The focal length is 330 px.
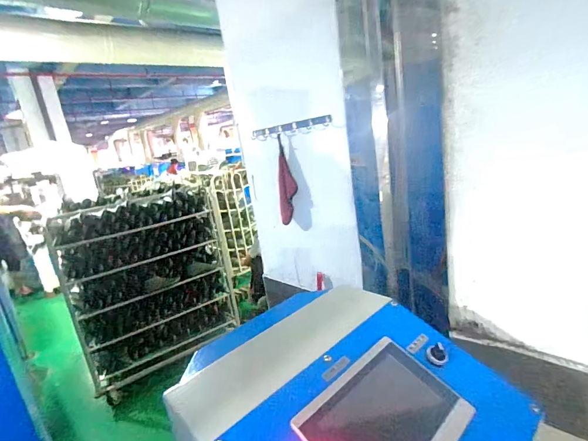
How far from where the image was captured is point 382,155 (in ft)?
3.37

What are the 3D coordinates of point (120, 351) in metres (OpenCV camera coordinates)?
(-1.260, 0.953, 2.408)

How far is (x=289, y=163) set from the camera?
4.303ft

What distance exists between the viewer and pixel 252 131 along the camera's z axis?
1.41m

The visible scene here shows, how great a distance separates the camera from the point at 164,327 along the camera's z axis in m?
2.48

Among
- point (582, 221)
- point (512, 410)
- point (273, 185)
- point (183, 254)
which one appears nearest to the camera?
point (512, 410)

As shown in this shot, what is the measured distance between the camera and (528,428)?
1.414 feet

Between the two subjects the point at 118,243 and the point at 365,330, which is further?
the point at 118,243

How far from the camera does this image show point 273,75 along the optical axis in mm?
1284

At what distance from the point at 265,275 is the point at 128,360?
1527 millimetres

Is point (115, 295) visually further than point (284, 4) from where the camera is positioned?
Yes

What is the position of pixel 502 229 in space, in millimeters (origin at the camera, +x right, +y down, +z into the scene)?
(572, 25, 909)

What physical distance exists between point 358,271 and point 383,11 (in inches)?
32.60

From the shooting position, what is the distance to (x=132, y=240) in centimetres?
230.4

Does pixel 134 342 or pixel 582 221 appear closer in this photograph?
pixel 582 221

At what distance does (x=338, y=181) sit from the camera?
1175 millimetres

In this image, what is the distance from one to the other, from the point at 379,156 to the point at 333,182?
217 mm

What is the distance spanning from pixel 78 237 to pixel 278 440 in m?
2.26

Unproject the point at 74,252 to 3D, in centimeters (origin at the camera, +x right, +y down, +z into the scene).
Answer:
(-145.5, 21.2, 219.4)

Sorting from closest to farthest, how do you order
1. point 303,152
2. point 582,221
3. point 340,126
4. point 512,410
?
point 512,410, point 582,221, point 340,126, point 303,152

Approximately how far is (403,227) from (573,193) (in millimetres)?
425

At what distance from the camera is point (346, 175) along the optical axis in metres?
1.14

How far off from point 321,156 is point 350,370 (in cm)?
85.3
